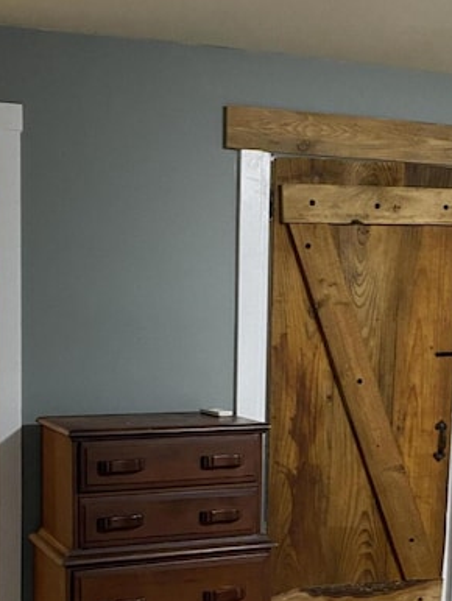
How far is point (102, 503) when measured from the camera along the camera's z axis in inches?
114

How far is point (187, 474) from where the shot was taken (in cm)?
303

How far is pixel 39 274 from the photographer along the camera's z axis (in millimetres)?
3261

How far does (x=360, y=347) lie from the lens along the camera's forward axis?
379 centimetres

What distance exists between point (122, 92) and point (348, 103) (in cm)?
87

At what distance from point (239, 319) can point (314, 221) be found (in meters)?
0.48

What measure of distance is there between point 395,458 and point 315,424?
38cm

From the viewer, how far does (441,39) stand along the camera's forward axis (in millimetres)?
3362

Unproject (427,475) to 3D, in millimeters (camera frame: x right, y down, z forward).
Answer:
(810, 703, 3896)

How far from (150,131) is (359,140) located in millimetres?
812

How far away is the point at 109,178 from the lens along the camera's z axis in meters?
3.38

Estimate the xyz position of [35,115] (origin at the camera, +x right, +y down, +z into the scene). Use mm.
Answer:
(-624, -594, 3274)

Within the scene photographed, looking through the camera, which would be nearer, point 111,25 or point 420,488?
point 111,25

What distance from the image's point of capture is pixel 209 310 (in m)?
3.52

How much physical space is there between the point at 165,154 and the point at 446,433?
5.15 feet

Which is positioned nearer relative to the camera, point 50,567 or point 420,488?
point 50,567

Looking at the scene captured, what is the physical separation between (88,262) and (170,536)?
0.97 metres

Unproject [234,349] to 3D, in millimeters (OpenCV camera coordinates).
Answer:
(31, 180, 3550)

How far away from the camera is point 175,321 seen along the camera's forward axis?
3.46m

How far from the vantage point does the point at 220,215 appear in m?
3.55
